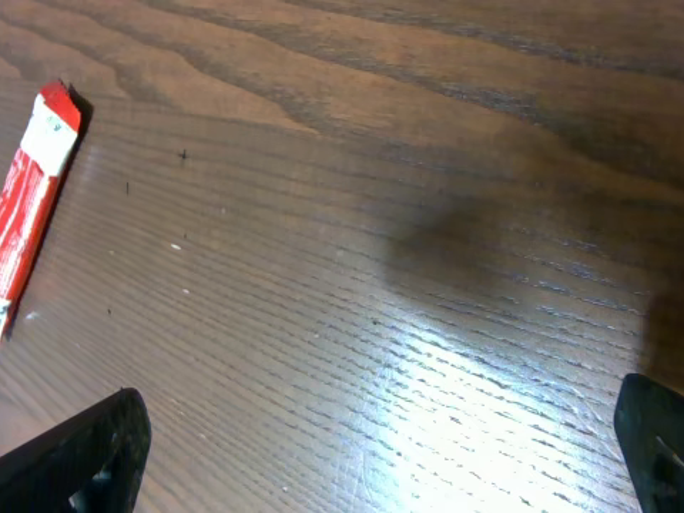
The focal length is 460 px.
- depth reading for the sachet at (x=20, y=230): 0.23 meters
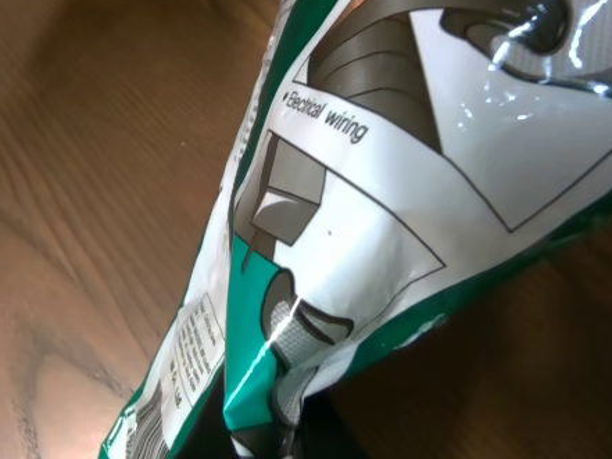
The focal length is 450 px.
- depth reading for the glossy green-and-white plastic packet at (x=376, y=190): 0.07 meters
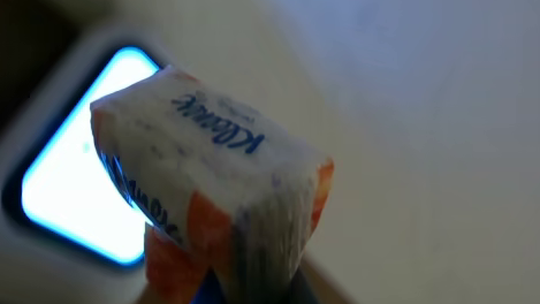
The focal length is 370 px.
- depth reading for the point at (x=282, y=92): 0.25 meters
